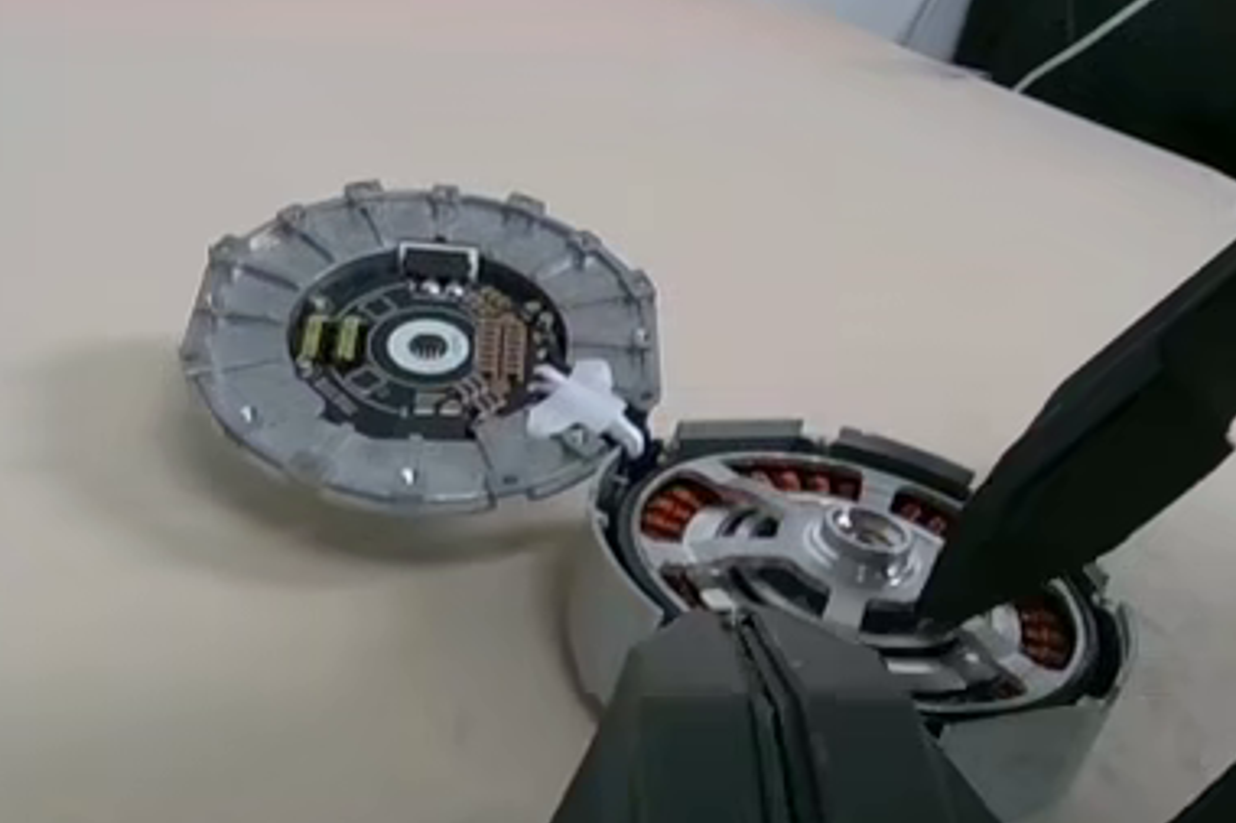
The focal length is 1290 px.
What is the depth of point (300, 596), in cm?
22.0
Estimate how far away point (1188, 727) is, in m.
0.24
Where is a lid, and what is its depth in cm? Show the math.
Location: (378, 343)
Edge pixels: (183, 348), (655, 348)
Span in pixels = 655 - 183 = 472 px
Real span ≈ 8.5 cm
Distance from the camera = focal length × real span / span in pixels = 1290 × 8.5 / 472 = 23.2 cm
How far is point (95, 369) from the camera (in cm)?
26.9
